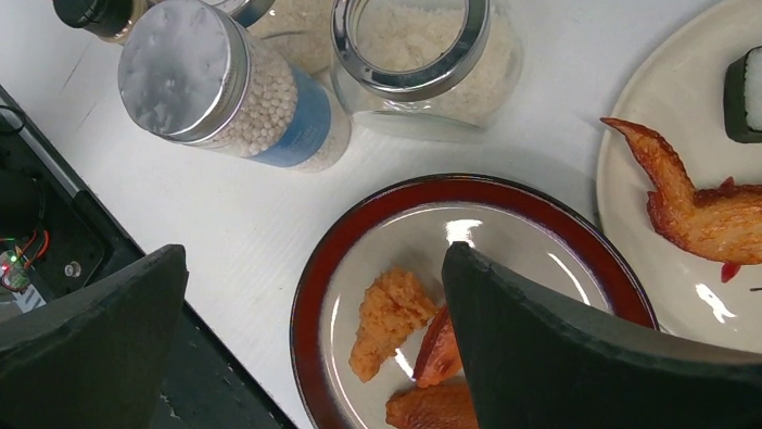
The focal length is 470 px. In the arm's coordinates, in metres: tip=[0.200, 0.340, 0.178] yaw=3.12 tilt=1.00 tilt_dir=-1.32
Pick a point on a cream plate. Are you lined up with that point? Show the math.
Cream plate: at (712, 313)
Where the gripper would land if it went straight down: (410, 241)
Offset right in the picture ≈ 0.153 m
Offset up in the picture ≈ -0.035 m
Picture right, in the arm's axes = (cos(yaw), sin(yaw)) = (cos(3.12), sin(3.12)) = (-1.000, 0.022)
Picture up, in the arm's axes = (-sin(yaw), cos(yaw)) = (-0.022, -1.000)
Move = offset right * picture right + offset up * picture up = 0.153 * (-1.000, 0.022) + (-0.035) * (-0.022, -1.000) = (-0.152, 0.038) m
New position = tip + move = (0.200, 0.340) + (-0.152, 0.038) = (0.048, 0.378) m
Distance to move = sqrt((-0.152)^2 + 0.038^2) = 0.157 m
Lined up (within 0.02 m)? 0.157 >= 0.02, so no
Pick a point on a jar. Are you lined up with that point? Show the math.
Jar: at (214, 93)
Where the gripper would land if it went straight down: (410, 241)
Offset right in the picture ≈ -0.046 m
Offset up in the picture ≈ 0.059 m
Picture right, in the arm's axes = (cos(yaw), sin(yaw)) = (cos(3.12), sin(3.12)) = (-1.000, 0.022)
Picture up, in the arm's axes = (-sin(yaw), cos(yaw)) = (-0.022, -1.000)
Move = offset right * picture right + offset up * picture up = -0.046 * (-1.000, 0.022) + 0.059 * (-0.022, -1.000) = (0.045, -0.060) m
New position = tip + move = (0.200, 0.340) + (0.045, -0.060) = (0.245, 0.280) m
Distance to move = sqrt(0.045^2 + (-0.060)^2) = 0.075 m
Lined up (within 0.02 m)? 0.075 >= 0.02, so no
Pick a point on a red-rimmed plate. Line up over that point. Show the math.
Red-rimmed plate: at (441, 210)
Where the gripper would land if it went straight down: (410, 241)
Offset right in the picture ≈ 0.019 m
Offset up in the picture ≈ 0.019 m
Picture right, in the arm's axes = (cos(yaw), sin(yaw)) = (cos(3.12), sin(3.12)) = (-1.000, 0.022)
Picture up, in the arm's axes = (-sin(yaw), cos(yaw)) = (-0.022, -1.000)
Move = offset right * picture right + offset up * picture up = 0.019 * (-1.000, 0.022) + 0.019 * (-0.022, -1.000) = (-0.019, -0.019) m
New position = tip + move = (0.200, 0.340) + (-0.019, -0.019) = (0.181, 0.321) m
Distance to move = sqrt((-0.019)^2 + (-0.019)^2) = 0.027 m
Lined up before the move (within 0.02 m)? 0.027 >= 0.02, so no
